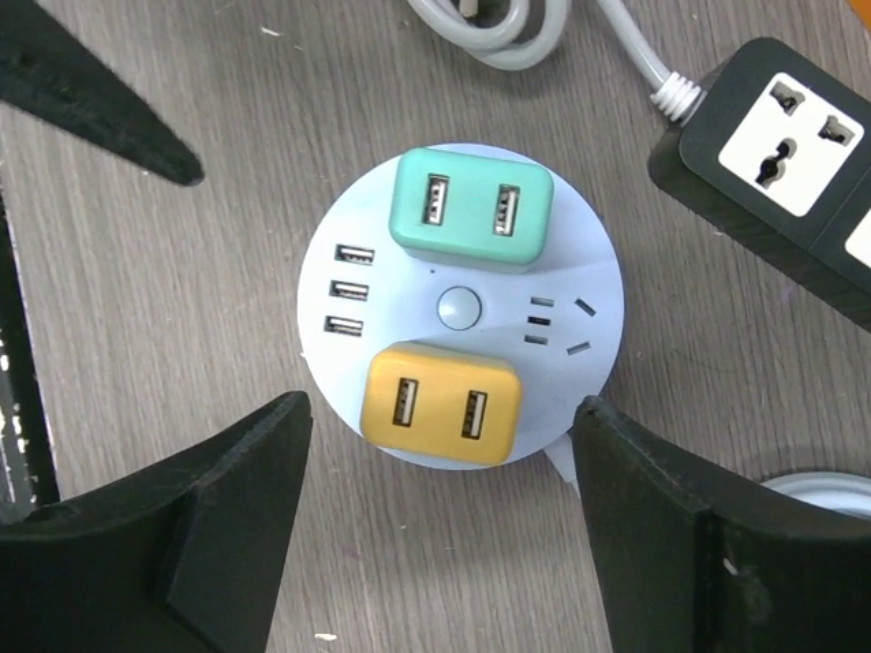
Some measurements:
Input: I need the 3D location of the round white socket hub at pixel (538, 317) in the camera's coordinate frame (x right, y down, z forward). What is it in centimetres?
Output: (2.9, -0.6, 19.3)
